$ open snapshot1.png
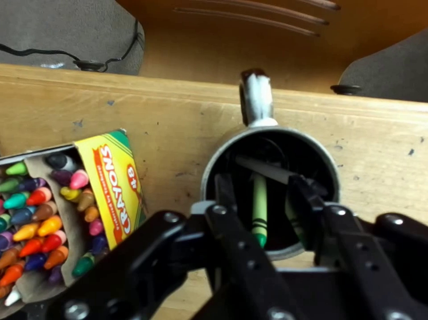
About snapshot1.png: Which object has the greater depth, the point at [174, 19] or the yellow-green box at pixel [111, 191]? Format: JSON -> {"result": "point at [174, 19]"}
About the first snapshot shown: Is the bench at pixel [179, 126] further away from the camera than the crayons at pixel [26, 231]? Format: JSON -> {"result": true}
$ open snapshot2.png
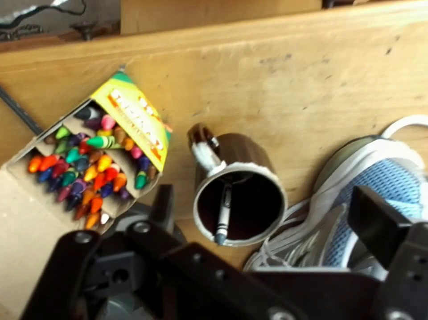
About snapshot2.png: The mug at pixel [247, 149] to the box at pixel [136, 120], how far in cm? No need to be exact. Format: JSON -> {"result_cm": 9}
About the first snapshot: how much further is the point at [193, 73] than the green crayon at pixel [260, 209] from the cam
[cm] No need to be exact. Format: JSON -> {"result_cm": 39}
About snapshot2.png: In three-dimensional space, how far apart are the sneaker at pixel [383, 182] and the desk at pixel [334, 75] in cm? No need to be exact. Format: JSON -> {"result_cm": 10}
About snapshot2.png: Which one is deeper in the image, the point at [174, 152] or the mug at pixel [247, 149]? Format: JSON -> {"result": "point at [174, 152]"}
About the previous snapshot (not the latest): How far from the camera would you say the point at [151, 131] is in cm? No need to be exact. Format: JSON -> {"result_cm": 26}
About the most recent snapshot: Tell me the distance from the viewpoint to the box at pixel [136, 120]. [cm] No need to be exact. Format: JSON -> {"result_cm": 25}
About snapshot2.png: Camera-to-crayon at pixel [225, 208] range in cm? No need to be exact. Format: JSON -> {"result_cm": 29}
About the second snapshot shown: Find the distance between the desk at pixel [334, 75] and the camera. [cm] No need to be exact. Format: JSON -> {"result_cm": 30}
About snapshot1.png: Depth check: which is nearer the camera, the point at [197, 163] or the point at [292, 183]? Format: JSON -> {"result": "point at [292, 183]"}
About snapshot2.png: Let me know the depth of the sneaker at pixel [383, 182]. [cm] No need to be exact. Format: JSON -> {"result_cm": 27}
